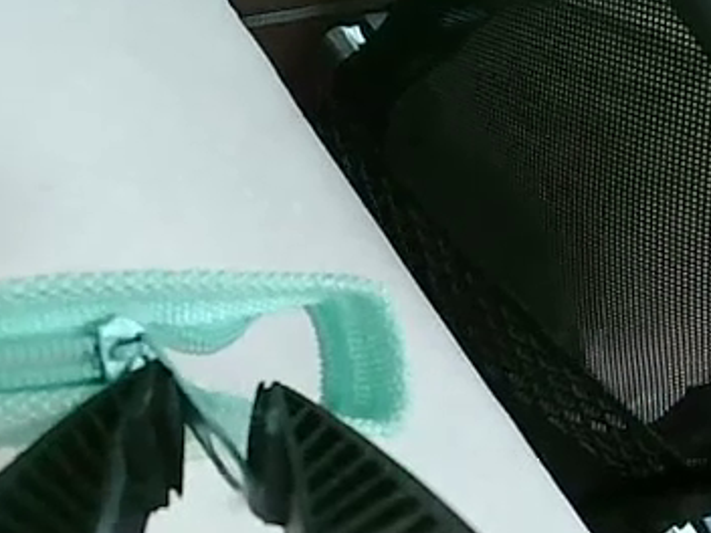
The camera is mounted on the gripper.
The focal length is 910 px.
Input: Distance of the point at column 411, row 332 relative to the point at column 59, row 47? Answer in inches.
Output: Roughly 7.1 in.
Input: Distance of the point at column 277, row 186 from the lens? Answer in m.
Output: Roughly 0.374 m.
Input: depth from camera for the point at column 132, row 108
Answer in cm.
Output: Roughly 34.3 cm.
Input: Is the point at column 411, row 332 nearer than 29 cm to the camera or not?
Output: No.
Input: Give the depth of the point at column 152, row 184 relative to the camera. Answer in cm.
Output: Roughly 33.5 cm.
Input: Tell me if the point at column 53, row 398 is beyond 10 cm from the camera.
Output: Yes.
